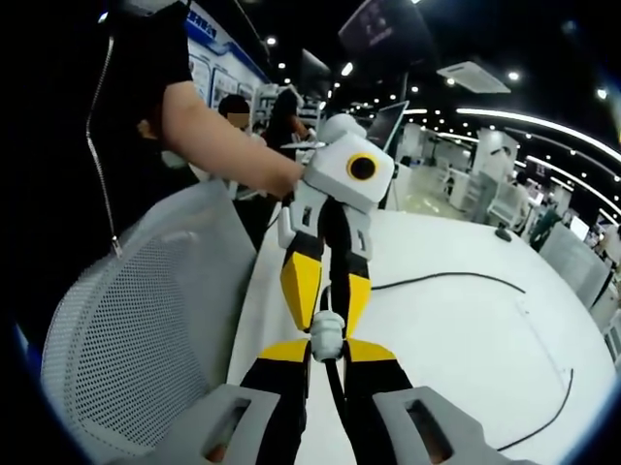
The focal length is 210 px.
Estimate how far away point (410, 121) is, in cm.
453.9
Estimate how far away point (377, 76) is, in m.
3.45
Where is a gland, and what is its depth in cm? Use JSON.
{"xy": [327, 336], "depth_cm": 10.7}
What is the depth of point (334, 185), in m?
0.19
